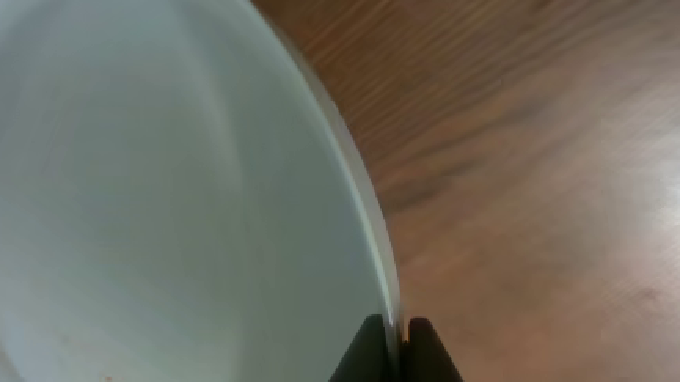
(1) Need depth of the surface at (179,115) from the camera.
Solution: It's about 0.116 meters away.
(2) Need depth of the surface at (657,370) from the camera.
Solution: It's about 0.209 meters away.
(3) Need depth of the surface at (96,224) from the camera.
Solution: It's about 0.143 meters away.
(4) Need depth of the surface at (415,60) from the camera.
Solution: It's about 0.185 meters away.
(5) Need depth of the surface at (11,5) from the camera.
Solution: It's about 0.131 meters away.
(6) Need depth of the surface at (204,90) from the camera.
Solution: It's about 0.110 meters away.
